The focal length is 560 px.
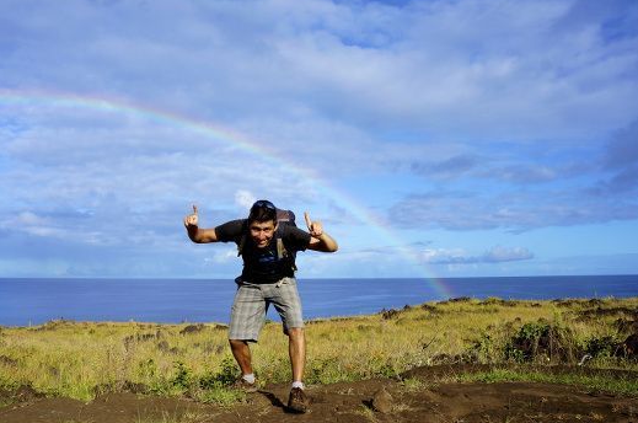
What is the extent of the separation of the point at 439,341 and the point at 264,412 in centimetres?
875

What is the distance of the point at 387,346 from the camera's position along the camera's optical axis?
35.4 ft

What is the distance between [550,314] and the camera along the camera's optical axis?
75.9ft

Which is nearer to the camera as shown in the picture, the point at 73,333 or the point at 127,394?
the point at 127,394

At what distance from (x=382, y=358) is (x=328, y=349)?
340cm

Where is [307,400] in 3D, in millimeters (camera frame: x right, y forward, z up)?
(-114, 5648, -1903)

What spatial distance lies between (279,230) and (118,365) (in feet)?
12.9

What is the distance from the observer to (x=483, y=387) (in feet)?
21.1

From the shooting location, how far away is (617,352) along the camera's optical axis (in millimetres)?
9925

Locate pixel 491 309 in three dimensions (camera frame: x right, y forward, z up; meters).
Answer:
(8.06, 26.70, -4.61)

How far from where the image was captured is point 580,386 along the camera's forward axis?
22.2 feet

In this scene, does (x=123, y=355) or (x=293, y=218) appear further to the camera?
(x=123, y=355)

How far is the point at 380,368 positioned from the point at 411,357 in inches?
37.7

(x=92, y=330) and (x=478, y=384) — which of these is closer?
(x=478, y=384)

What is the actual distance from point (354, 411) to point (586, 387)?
3.04 meters

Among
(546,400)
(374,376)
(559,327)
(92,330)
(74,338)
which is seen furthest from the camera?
(92,330)

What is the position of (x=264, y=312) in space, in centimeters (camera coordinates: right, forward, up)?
(-65, 666, -121)

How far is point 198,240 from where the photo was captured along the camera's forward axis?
6.40 m

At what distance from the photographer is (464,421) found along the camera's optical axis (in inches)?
205

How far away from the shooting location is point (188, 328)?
83.6 ft

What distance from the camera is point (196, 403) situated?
5.97 m

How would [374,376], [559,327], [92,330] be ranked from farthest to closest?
[92,330], [559,327], [374,376]

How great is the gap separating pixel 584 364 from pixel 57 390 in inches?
314
